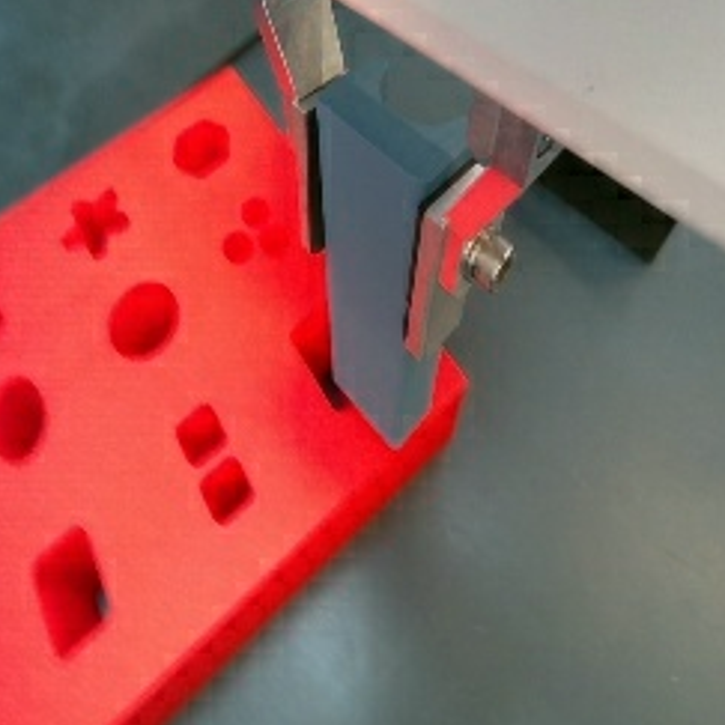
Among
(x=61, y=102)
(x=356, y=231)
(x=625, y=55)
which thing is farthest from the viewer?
(x=61, y=102)

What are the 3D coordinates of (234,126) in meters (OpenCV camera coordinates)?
(-0.080, -0.111, 0.289)

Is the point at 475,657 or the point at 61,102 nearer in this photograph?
the point at 475,657

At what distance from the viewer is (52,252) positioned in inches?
10.12

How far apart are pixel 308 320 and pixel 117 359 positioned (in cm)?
9.7

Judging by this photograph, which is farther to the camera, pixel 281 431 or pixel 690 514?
pixel 690 514

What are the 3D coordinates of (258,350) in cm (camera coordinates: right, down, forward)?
(-5.1, -0.4, 22.9)

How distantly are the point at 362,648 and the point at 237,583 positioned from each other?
72 millimetres

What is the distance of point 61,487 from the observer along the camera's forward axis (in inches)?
8.08

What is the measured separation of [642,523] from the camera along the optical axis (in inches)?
9.52

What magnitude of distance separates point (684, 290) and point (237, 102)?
0.29 meters

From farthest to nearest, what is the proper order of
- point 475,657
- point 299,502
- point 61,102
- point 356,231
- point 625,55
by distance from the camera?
point 61,102, point 475,657, point 299,502, point 356,231, point 625,55

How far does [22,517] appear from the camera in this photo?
0.20 meters

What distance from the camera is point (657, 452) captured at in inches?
10.06

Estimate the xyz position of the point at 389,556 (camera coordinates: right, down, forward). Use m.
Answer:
(0.014, 0.075, 0.239)

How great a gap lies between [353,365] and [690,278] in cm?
24.5

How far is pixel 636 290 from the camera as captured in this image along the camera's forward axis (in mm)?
294

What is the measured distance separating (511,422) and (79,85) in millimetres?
347

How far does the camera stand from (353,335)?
0.16 meters

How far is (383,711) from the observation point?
21.3 centimetres

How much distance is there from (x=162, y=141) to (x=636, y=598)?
0.33 m

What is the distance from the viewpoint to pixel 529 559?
23.7 cm
